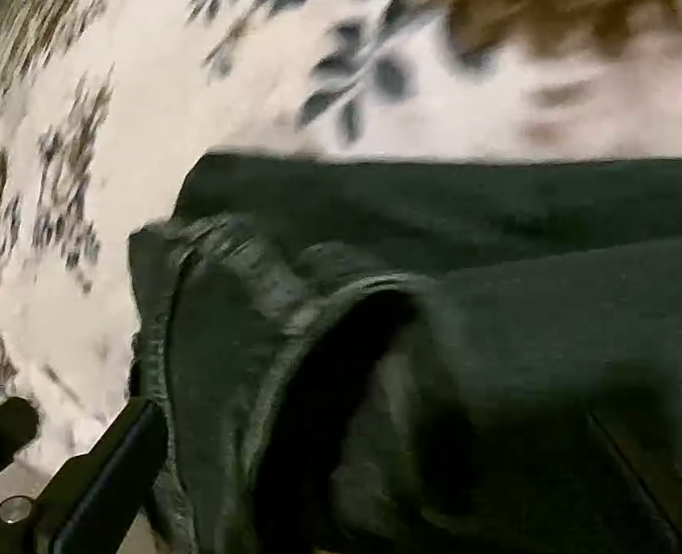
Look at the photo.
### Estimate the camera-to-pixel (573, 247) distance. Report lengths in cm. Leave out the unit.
15.0

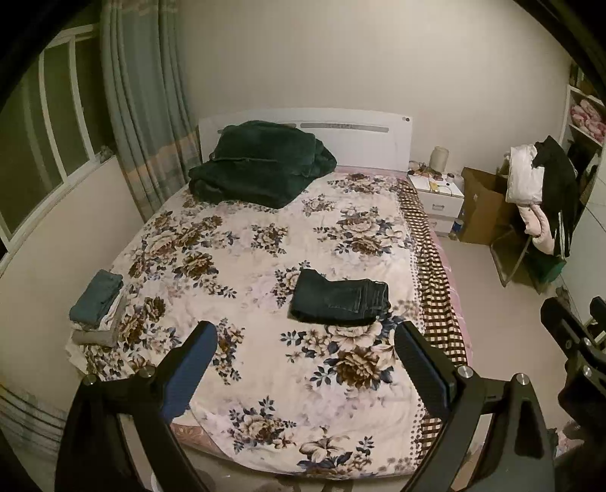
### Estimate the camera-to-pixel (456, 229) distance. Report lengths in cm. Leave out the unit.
167.0

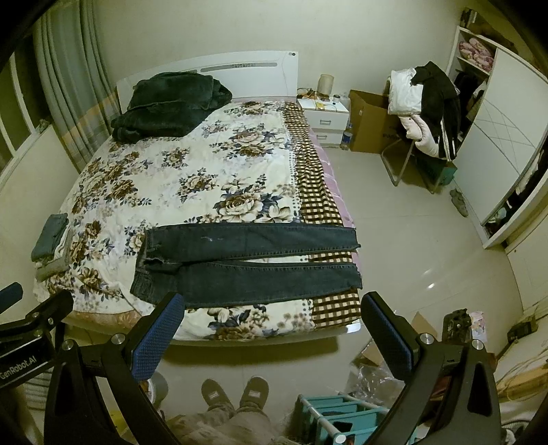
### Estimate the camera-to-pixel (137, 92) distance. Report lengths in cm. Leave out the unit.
111.3

